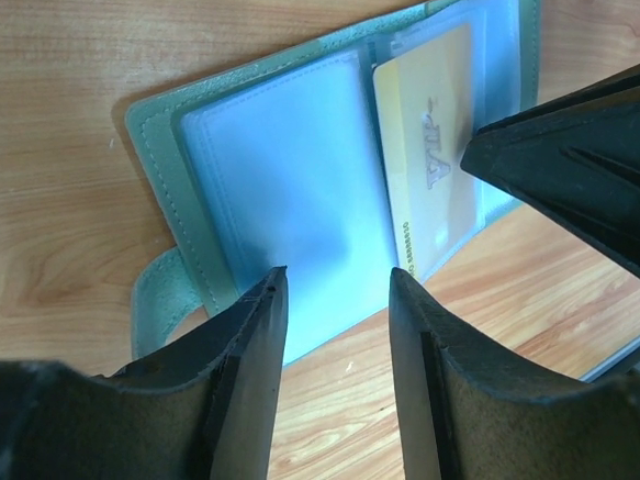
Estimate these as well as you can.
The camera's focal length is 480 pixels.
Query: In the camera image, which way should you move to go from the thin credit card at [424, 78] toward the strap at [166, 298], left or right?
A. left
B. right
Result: A
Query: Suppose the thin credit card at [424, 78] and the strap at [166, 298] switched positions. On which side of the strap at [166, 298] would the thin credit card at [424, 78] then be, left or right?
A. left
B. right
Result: A
